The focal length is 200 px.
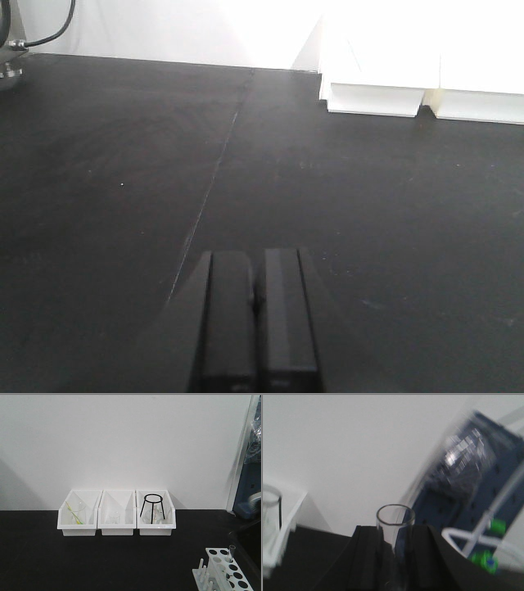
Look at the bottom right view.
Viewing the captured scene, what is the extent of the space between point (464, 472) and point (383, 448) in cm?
26.0

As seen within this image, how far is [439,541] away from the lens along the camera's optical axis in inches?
3.74

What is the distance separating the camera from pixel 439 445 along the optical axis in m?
0.66

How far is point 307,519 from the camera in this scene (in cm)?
66.6

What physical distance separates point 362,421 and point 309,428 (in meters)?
0.15

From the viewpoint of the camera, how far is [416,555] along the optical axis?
0.287 feet

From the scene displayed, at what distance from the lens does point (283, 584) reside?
44.3cm

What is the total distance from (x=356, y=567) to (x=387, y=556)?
0.87 inches

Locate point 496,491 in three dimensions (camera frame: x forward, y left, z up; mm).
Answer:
(691, -349, -16)

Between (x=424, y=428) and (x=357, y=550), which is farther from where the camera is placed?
(x=424, y=428)

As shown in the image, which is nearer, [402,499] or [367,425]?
[367,425]

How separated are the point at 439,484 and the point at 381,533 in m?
0.52

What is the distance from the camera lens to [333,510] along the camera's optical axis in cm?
67.1

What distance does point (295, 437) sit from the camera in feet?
1.89

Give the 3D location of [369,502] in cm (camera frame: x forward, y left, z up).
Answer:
(68.2, 7.9, -5.3)

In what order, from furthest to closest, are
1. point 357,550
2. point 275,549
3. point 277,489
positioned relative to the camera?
point 277,489 → point 275,549 → point 357,550

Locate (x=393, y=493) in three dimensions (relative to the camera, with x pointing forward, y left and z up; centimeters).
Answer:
(68.4, 0.1, -2.1)

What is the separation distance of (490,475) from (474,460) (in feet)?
0.29

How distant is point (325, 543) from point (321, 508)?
11.4cm

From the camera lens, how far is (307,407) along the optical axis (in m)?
0.56

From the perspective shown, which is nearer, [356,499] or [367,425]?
[367,425]

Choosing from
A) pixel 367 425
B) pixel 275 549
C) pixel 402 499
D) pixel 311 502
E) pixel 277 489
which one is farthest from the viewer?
pixel 402 499

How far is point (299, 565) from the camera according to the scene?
50.8 cm
